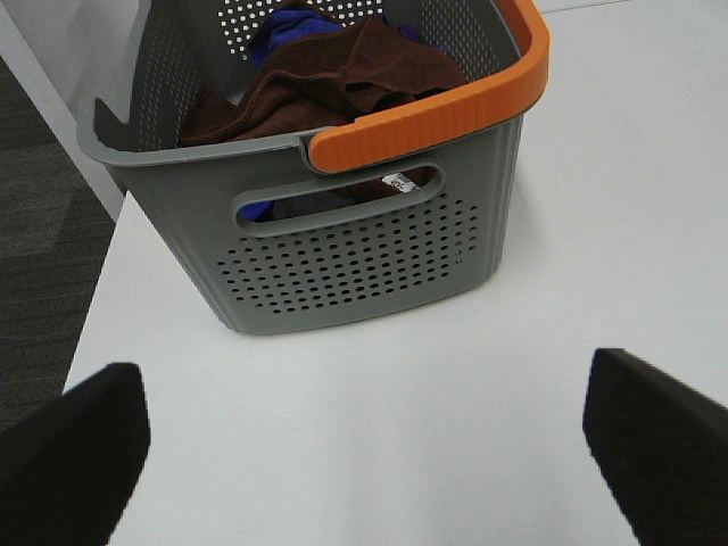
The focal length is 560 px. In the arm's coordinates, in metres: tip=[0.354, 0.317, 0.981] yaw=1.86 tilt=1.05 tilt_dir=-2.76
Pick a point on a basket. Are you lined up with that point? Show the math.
Basket: at (342, 245)
Going straight down, the gripper lands: below the image
Gap right in the image ~ -0.033 m
Gap up in the image ~ 0.169 m
Image right, in the arm's axes = (cos(yaw), sin(yaw)) = (cos(1.86), sin(1.86)) = (-0.285, 0.958)
Image up, in the arm's axes = (-sin(yaw), cos(yaw)) = (-0.958, -0.285)
Move = gap right * image right + gap up * image up = -0.033 * (-0.285, 0.958) + 0.169 * (-0.958, -0.285) = (-0.152, -0.080) m
Target = tip + move = (0.354, 0.317) + (-0.152, -0.080) = (0.202, 0.237) m
Distance to move = sqrt((-0.152)**2 + (-0.080)**2) = 0.172 m
Lined up (within 0.02 m)? 0.172 >= 0.02, so no
